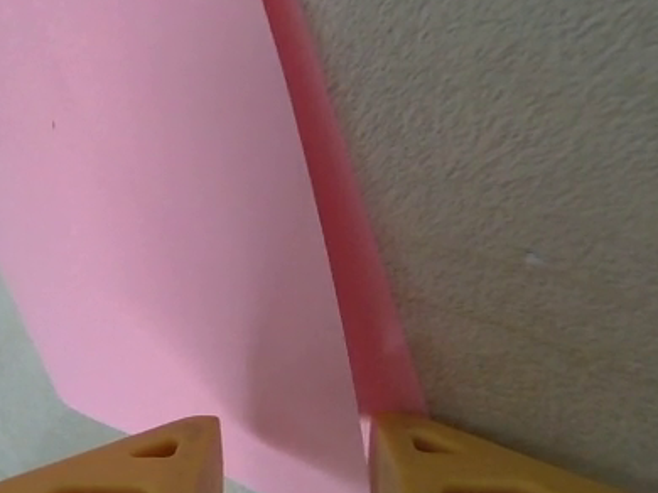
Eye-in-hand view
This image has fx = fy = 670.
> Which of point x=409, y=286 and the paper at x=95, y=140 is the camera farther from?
The paper at x=95, y=140 is farther.
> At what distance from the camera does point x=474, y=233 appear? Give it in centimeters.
7cm.
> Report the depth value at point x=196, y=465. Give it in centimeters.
It's 8cm away.
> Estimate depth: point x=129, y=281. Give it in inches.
It's roughly 5in from the lens.
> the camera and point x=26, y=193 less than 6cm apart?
no
